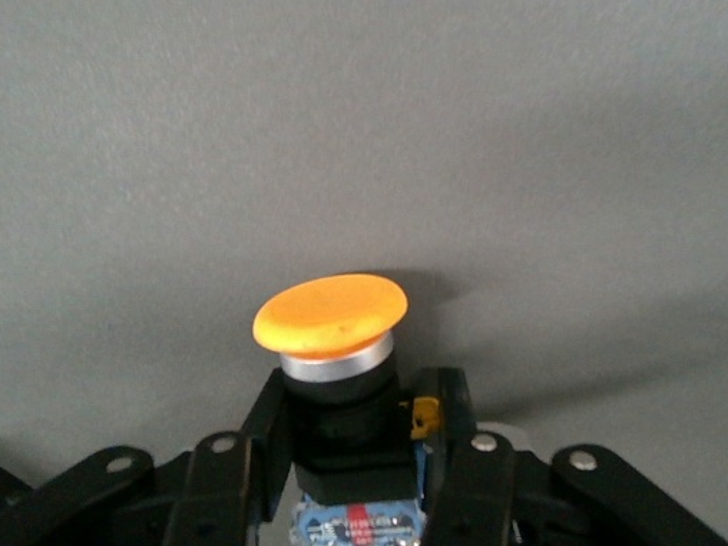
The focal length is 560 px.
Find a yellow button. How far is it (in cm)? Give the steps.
Pixel: (328, 317)
Edges: (254, 336), (406, 298)
Apparent size = √((406 - 254)² + (336 - 298)²) = 157 px
True size ≈ 4.0 cm
Distance from the camera = focal length × true size / apparent size = 560 × 4.0 / 157 = 14.3 cm
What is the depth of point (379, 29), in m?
0.149
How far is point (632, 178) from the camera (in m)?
0.150
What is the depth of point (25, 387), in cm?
17.5
